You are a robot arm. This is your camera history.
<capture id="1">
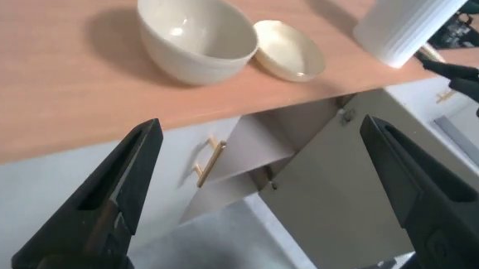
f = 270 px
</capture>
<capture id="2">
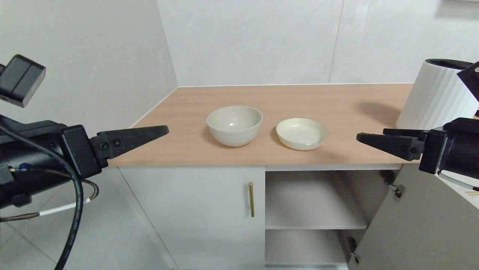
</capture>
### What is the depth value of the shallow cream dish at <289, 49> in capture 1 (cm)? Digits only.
46.9

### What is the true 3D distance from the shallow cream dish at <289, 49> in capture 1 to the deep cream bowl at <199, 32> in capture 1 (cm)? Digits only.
17.7

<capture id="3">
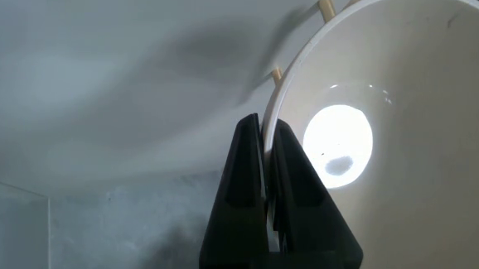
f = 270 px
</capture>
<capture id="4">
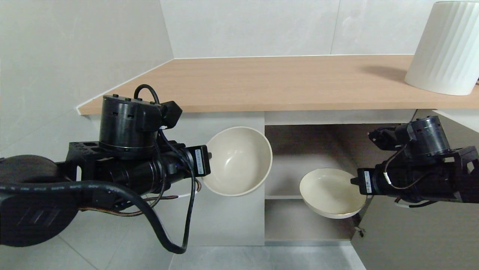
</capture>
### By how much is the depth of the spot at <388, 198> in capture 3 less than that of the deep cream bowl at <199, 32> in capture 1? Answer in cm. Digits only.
19.7

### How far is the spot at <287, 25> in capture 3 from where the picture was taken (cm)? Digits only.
20.4

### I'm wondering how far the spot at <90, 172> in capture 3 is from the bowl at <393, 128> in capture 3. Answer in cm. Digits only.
45.4

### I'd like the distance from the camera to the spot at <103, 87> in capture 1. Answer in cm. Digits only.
25.6

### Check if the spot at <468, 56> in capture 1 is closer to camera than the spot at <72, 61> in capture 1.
Nope.

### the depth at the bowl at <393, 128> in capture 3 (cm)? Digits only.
16.7

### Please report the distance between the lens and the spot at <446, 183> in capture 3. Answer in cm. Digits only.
15.3

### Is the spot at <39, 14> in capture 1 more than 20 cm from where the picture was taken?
Yep.

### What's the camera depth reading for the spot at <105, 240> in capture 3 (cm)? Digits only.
67.3

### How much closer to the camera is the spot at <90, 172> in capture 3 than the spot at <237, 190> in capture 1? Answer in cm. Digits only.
55.5

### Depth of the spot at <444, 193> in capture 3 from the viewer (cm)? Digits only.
15.1

